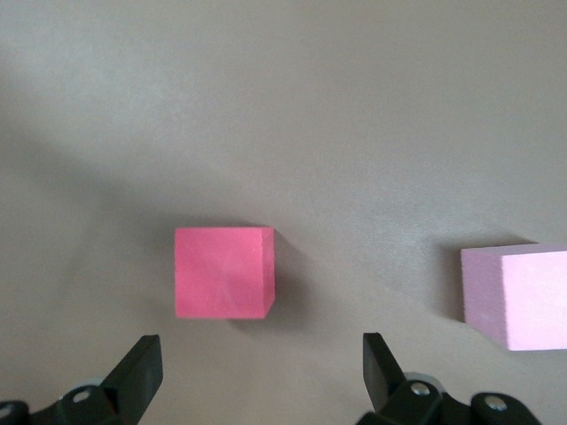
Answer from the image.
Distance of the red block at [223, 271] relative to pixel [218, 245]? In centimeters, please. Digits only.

1.7

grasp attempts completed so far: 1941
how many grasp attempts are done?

1941 grasp attempts

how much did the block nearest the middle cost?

can't tell from a photo

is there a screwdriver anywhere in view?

no, none in view

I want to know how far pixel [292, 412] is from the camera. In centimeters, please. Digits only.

27.4

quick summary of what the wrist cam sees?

Two pinkish blocks, one brighter than the other, sit on a plain greyish surface with black gripper fingers at the bottom edge.

